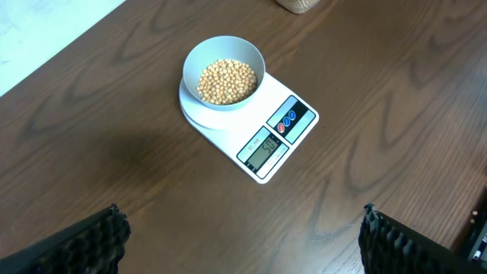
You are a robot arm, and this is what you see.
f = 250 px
The in-plane displacement between the gripper axis and the bowl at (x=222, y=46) amounts to 1.4 inches to the left and 1.1 inches up.
For the fingertips to be even with the display, the arm must advance 10.3 inches.
From the end effector fingertips to the scale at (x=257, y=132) it is 12.0 inches.
Along the tool axis, the bowl sits beyond the tool tip by 13.6 inches.
In this image, the display sits on the gripper's right.
